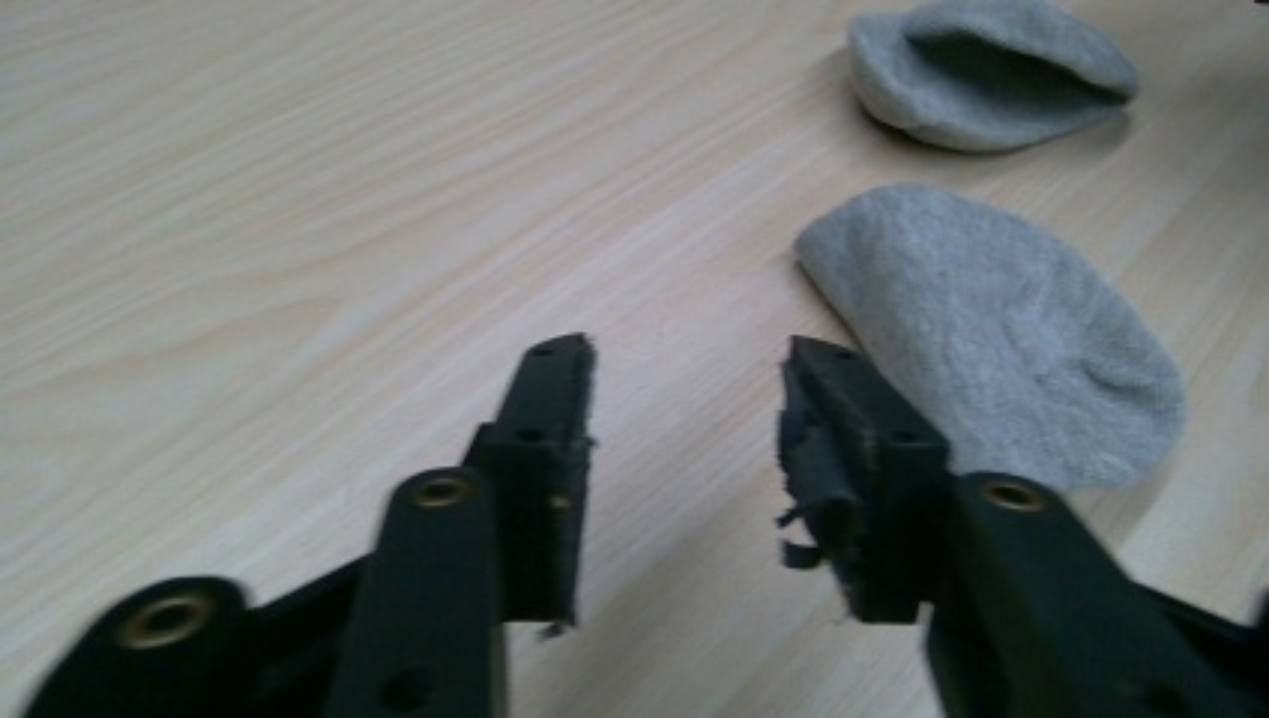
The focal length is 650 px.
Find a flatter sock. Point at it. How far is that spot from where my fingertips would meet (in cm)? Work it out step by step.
Where the fingertips would meet: at (690, 402), depth ≈ 11.4 cm
Flatter sock: at (1001, 336), depth ≈ 14.7 cm
Ahead = object depth - fingertip depth = 14.7 - 11.4 = 3.3 cm
Right of the fingertips ≈ 7.4 cm
Down from the fingertips ≈ -1.3 cm
Total distance = √(ahead² + right² + down²) = √(3.3² + 7.4² + (-1.3)²) = 8.2 cm
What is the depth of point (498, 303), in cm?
17.1
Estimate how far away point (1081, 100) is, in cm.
22.4
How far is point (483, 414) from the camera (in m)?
0.152
